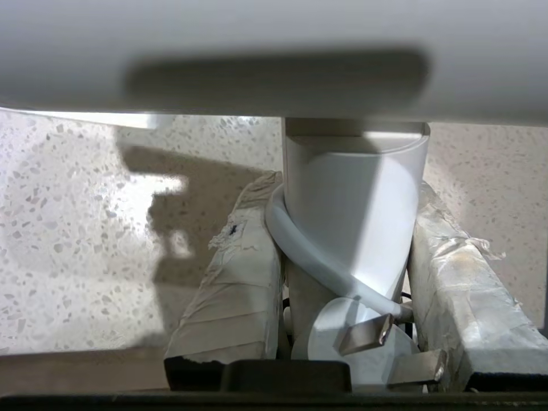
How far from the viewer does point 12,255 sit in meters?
0.213

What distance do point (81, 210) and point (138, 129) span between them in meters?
0.057

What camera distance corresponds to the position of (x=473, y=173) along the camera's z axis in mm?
283

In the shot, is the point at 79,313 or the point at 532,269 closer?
the point at 79,313

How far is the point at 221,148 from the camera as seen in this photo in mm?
238

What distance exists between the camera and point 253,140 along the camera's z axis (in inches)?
9.53

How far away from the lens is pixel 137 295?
22.4cm

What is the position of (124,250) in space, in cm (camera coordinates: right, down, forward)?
(-8.6, 2.6, 22.3)

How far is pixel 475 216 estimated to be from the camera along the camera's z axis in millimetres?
283

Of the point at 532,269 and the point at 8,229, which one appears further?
the point at 532,269

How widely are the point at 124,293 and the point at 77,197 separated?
0.061m

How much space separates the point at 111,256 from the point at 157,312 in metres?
0.042

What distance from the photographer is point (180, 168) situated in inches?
9.13

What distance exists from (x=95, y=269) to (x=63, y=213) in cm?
3.6

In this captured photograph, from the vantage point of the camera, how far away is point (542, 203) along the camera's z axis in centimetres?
30.0

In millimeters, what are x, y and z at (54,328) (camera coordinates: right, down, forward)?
(-121, 68, 215)
